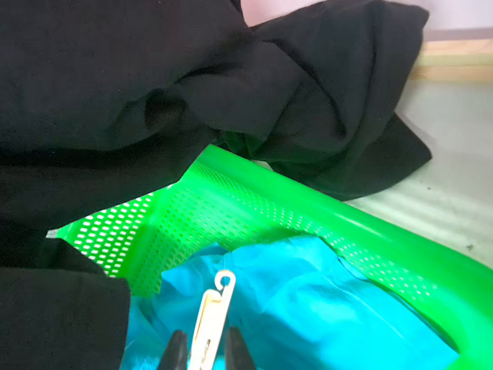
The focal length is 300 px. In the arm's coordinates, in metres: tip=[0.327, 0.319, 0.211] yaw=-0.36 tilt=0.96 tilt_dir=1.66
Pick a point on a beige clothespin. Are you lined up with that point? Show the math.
Beige clothespin: pixel (207, 337)
Going straight down, the gripper lands at: (322, 319)
Offset right in the image ~ 0.000 m
Offset up in the image ~ 0.002 m
Image right, in the arm's axes = (cos(yaw), sin(yaw)) = (cos(-0.36), sin(-0.36)) = (0.936, -0.352)
Image up, in the arm's axes = (-sin(yaw), cos(yaw)) = (0.352, 0.936)
Move = offset right * image right + offset up * image up = 0.000 * (0.936, -0.352) + 0.002 * (0.352, 0.936) = (0.001, 0.002) m
Goal = tip + move = (0.327, 0.319) + (0.001, 0.002) = (0.328, 0.321) m
Distance to move = sqrt(0.001**2 + 0.002**2) = 0.002 m
Lined up (within 0.02 m)? 0.002 < 0.02, so yes
